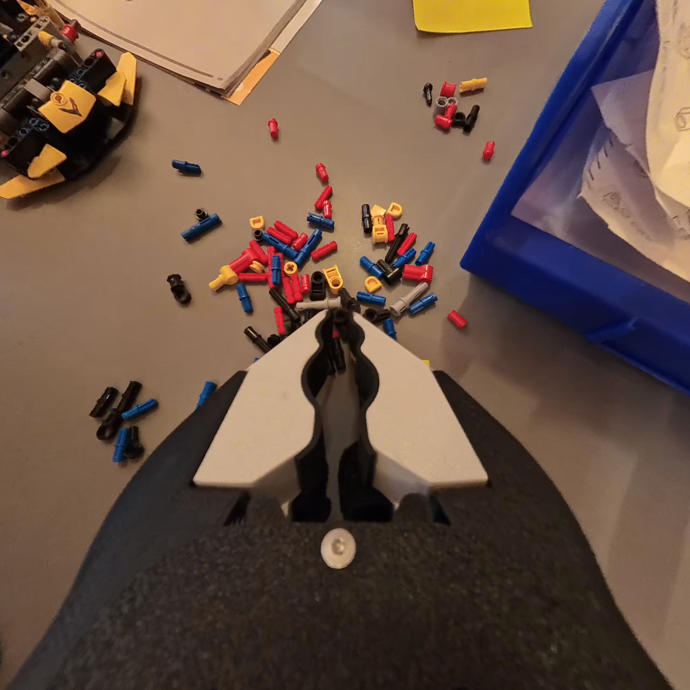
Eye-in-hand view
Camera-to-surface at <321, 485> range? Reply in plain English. Maybe 14.3 cm.
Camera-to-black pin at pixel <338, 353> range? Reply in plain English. Maybe 15.2 cm.
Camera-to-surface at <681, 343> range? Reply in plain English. Maybe 10.4 cm.
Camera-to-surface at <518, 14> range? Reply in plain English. Maybe 20.0 cm.
